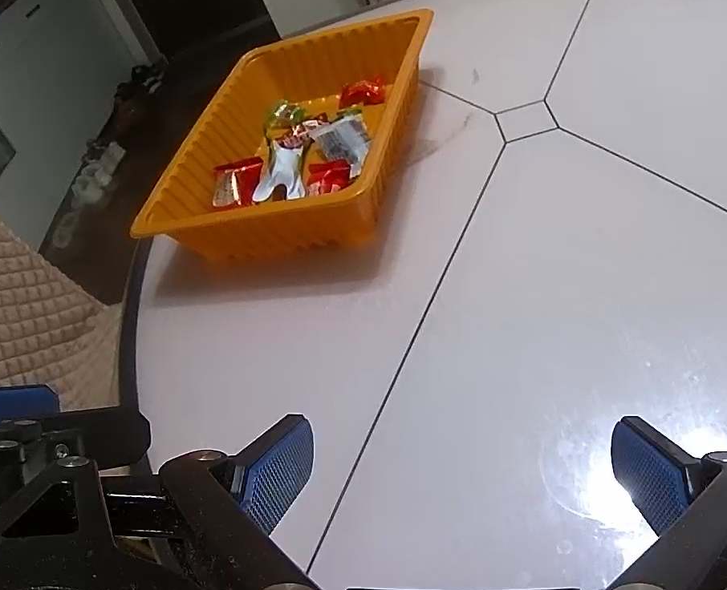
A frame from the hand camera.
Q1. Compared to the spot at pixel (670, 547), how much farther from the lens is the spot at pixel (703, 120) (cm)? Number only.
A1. 33.4

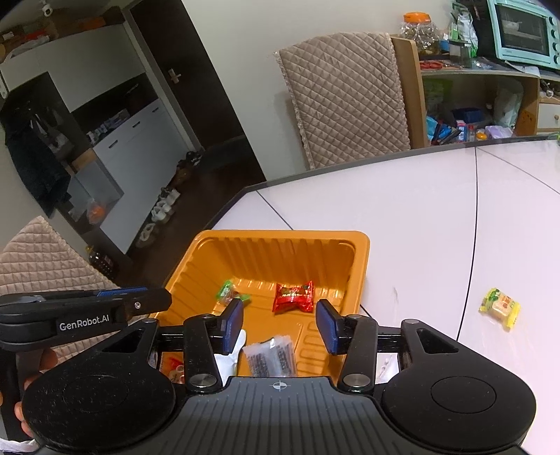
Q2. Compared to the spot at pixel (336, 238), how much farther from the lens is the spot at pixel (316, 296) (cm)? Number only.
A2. 3.8

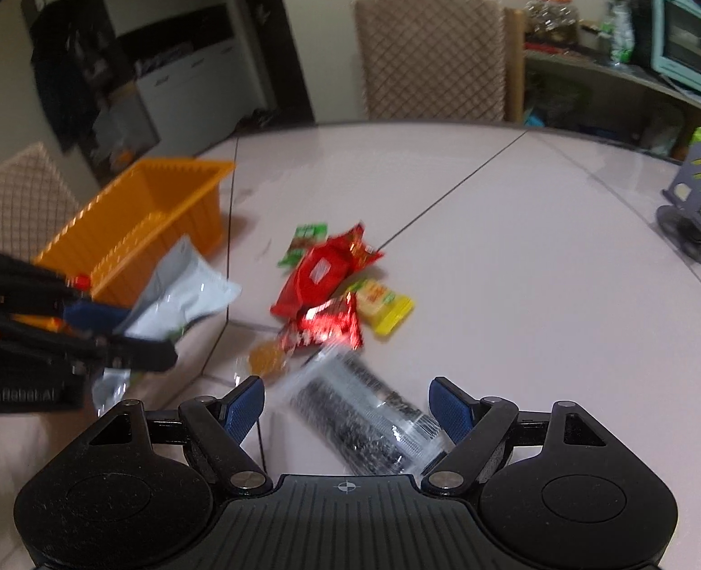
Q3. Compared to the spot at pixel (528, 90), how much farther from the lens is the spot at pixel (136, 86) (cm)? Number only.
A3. 68.4

